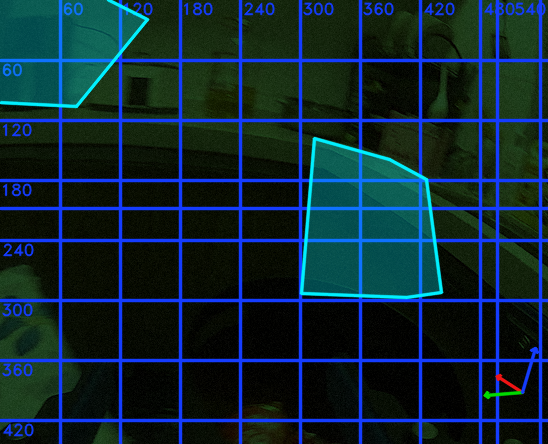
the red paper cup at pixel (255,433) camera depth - 265 millimetres.
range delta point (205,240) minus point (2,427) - 614 millimetres.
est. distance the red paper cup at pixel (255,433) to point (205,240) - 547 millimetres.
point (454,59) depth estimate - 980 millimetres.
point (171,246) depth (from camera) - 753 millimetres.
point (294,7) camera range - 1129 millimetres.
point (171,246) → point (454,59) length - 1093 millimetres.
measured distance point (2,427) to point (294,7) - 1398 millimetres.
